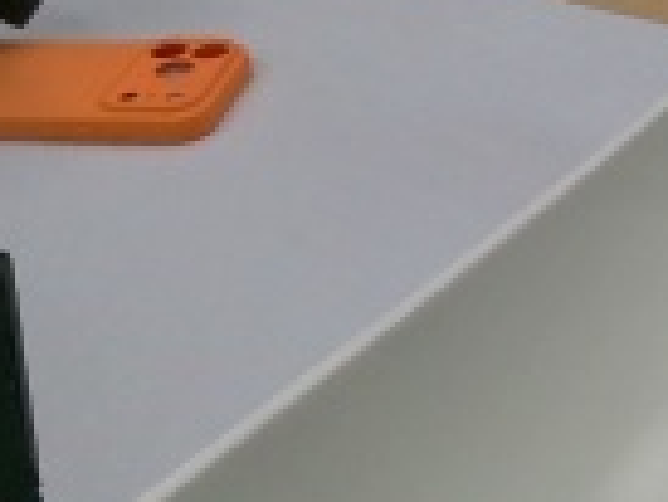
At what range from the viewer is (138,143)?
0.431m

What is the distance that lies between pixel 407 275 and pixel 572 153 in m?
0.092

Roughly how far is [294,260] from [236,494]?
0.200 m

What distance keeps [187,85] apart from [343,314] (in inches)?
6.30

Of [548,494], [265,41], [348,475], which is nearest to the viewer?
[348,475]

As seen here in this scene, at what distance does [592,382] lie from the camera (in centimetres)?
22.9

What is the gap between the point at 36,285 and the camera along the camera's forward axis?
14.14 inches

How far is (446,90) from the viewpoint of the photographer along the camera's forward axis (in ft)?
1.444

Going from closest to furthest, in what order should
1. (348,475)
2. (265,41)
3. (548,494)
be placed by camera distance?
1. (348,475)
2. (548,494)
3. (265,41)

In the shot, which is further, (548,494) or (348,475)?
(548,494)

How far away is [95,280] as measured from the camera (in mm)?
358

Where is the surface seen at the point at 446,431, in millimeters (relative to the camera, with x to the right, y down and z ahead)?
(20, 32, 189)

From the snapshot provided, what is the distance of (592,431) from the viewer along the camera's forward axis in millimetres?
237

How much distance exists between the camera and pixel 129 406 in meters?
0.302

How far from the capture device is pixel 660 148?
218 mm

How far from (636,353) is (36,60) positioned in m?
0.333

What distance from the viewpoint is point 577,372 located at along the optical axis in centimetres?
22.2

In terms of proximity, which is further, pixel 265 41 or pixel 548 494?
pixel 265 41

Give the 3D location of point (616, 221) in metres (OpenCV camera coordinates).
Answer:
(0.058, -0.006, 0.213)

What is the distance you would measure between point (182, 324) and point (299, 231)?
0.186ft

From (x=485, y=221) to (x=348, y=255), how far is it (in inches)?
1.87

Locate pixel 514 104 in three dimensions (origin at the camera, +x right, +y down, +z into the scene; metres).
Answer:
(0.074, -0.059, 0.422)
